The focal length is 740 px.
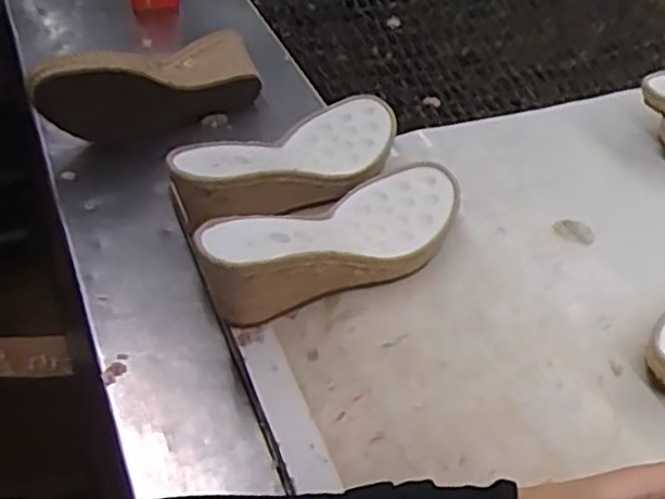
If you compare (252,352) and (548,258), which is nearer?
(252,352)

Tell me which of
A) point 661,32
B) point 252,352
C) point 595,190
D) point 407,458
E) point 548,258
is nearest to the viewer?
point 407,458

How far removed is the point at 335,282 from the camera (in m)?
0.508

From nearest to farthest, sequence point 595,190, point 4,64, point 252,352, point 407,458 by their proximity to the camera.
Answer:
point 407,458 → point 252,352 → point 595,190 → point 4,64

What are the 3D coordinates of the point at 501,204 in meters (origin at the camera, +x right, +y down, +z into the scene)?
(0.139, -0.037, 0.607)

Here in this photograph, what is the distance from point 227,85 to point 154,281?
0.781 feet

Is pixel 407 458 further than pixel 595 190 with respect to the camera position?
No

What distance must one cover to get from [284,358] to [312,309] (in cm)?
4.9

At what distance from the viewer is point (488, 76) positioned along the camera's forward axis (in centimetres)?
83.4

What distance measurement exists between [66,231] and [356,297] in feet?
0.764

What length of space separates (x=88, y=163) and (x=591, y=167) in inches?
17.51

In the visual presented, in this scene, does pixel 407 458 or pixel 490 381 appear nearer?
pixel 407 458

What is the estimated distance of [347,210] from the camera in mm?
558

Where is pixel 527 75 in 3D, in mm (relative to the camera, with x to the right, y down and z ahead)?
(220, -196, 834)

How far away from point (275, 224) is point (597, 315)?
0.238 metres

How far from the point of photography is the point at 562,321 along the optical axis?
1.701 feet

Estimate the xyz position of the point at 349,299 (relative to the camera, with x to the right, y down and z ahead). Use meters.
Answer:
(0.012, 0.036, 0.522)

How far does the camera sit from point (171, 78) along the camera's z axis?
2.204 ft

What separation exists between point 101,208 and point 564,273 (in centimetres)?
37.2

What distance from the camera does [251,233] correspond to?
47.1 centimetres

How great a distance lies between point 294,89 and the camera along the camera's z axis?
0.779 meters

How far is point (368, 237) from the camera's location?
0.541 meters

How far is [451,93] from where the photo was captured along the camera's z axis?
0.800 meters
